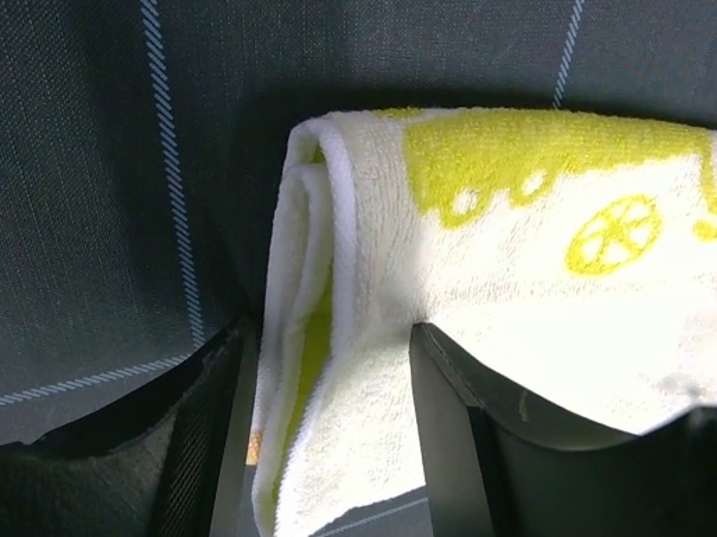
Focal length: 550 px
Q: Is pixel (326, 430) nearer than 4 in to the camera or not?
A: Nope.
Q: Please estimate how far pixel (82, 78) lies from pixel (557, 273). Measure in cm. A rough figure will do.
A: 13 cm.
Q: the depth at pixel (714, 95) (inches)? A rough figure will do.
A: 7 in.
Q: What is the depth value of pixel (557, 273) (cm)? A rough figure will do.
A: 16 cm.
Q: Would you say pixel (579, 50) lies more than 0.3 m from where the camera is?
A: Nope.
